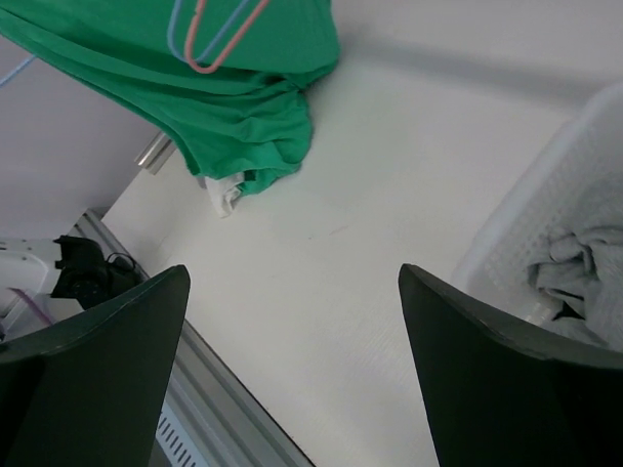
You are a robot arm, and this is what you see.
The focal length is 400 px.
> Which way should the camera turn, right or left, for the grey garment at pixel column 578, row 271 to leave the frame before whatever is at the centre of the current view does?
left
> If the image were rotated by two quarter turns, would the white basket at pixel column 585, row 152 sit on the right or left?
left
